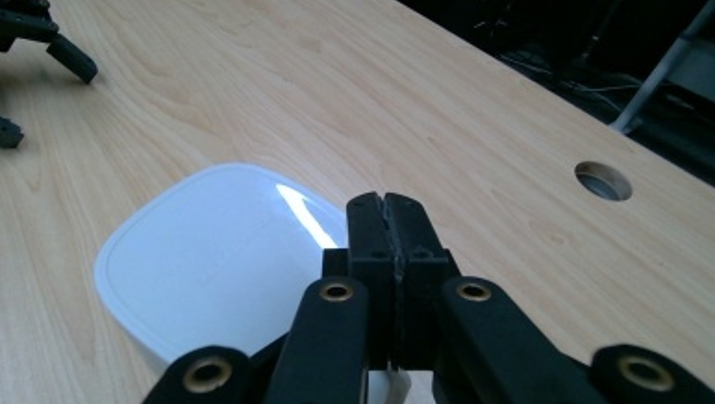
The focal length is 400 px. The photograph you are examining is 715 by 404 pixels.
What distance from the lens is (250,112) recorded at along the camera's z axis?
359 millimetres

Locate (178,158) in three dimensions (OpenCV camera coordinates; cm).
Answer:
(-14.1, -3.4, 31.1)

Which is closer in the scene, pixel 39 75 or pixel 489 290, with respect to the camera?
pixel 489 290

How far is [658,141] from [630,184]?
143.6 centimetres

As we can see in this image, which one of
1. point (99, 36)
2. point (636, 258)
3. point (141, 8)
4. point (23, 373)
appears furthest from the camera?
point (141, 8)

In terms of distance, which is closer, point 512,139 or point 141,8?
point 512,139

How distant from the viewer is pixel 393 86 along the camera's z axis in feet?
1.364

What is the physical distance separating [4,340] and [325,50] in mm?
373

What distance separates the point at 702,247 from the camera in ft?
1.034

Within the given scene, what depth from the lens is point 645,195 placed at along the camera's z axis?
13.70 inches

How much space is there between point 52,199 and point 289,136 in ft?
0.584

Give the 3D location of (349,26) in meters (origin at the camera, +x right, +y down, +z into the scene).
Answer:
(-0.010, -0.216, 0.492)

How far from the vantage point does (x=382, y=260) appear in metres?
0.081

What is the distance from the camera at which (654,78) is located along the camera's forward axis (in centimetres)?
138.3

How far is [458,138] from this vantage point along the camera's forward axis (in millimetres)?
370

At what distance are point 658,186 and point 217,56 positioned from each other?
0.438m

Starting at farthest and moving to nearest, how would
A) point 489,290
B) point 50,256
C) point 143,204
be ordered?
1. point 143,204
2. point 50,256
3. point 489,290

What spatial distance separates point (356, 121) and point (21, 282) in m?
0.270

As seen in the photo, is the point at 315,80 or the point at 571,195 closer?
the point at 571,195

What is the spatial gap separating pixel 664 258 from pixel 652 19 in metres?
1.826

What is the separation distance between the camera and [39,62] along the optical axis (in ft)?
1.231

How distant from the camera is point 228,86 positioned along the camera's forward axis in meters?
0.382

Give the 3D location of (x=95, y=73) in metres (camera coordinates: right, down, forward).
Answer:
(-0.236, -0.116, 0.352)
